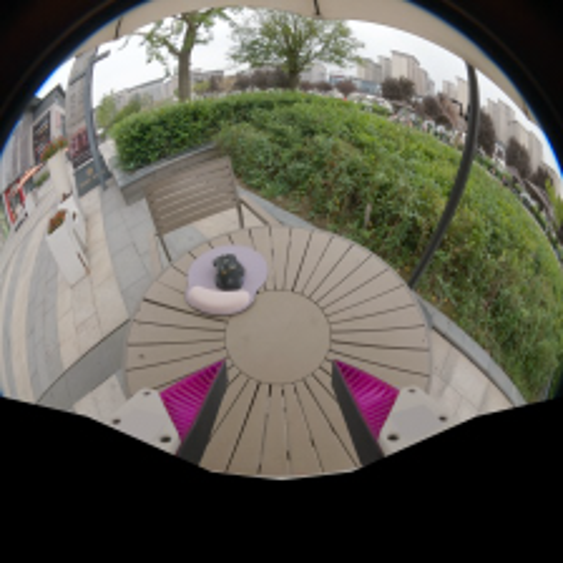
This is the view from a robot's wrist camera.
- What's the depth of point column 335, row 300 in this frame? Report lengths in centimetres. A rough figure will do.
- 57 cm
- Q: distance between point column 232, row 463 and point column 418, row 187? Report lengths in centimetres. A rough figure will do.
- 187 cm
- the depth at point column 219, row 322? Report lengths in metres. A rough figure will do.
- 0.52 m
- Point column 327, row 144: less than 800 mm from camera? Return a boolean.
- false
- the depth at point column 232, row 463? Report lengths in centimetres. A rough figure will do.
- 31 cm
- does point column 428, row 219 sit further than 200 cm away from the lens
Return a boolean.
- false
